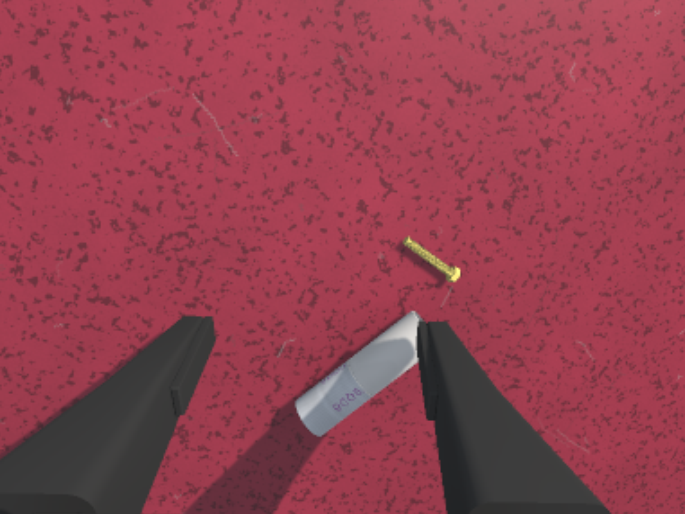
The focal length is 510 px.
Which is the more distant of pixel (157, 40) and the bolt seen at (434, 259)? bolt seen at (434, 259)
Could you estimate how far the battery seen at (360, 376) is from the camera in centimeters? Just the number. 16.4
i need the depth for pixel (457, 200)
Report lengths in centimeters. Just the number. 16.1
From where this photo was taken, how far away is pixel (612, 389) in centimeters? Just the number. 19.7
